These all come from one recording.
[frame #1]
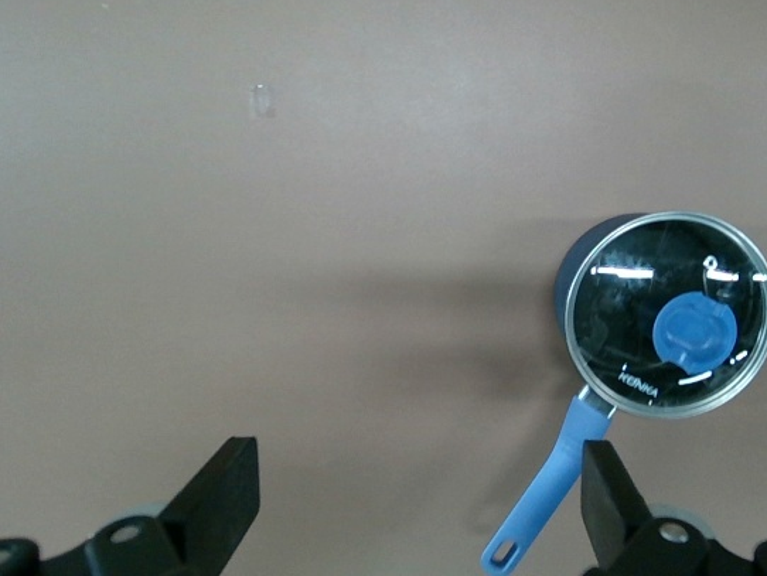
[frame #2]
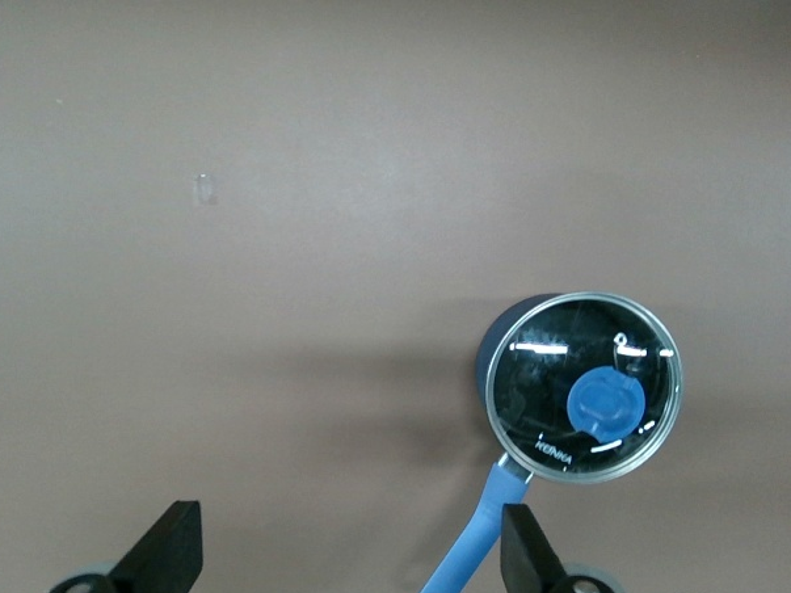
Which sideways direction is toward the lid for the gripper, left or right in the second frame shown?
right
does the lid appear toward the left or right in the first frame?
right
